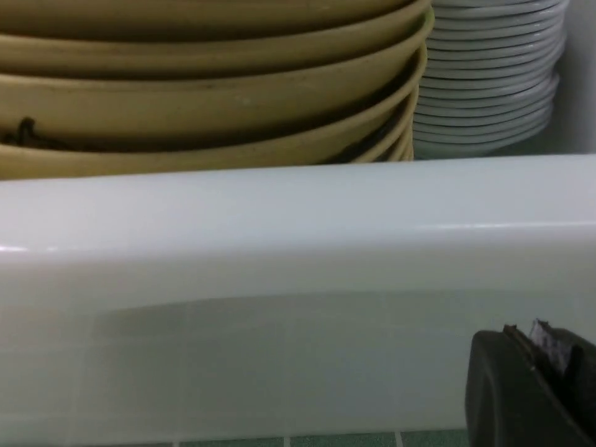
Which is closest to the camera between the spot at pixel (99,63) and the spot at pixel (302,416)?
The spot at pixel (99,63)

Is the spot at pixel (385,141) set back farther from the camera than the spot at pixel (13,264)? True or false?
True

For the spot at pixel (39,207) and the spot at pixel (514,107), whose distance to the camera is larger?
The spot at pixel (514,107)

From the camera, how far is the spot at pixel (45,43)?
13.4 centimeters

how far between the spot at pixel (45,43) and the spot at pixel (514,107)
28.8 centimeters

